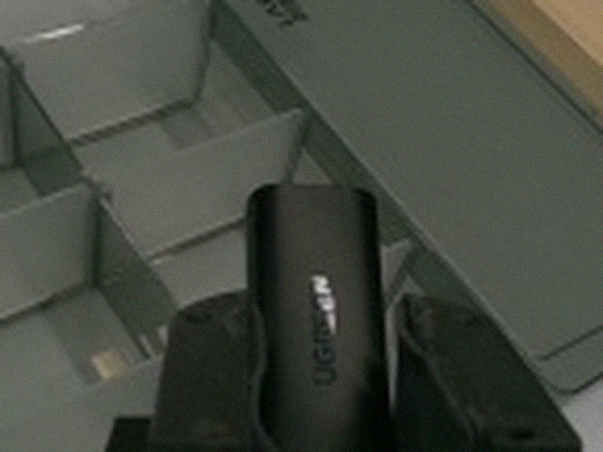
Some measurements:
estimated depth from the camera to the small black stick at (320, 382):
93 millimeters
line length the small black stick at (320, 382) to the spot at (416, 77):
238 millimeters
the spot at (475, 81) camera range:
328 millimeters
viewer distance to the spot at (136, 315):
230 millimeters
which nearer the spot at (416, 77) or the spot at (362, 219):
the spot at (362, 219)
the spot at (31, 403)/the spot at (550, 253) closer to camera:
the spot at (31, 403)
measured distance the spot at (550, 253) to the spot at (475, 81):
75 millimeters
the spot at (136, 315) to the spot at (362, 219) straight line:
136 millimeters
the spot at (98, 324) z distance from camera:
240 millimeters
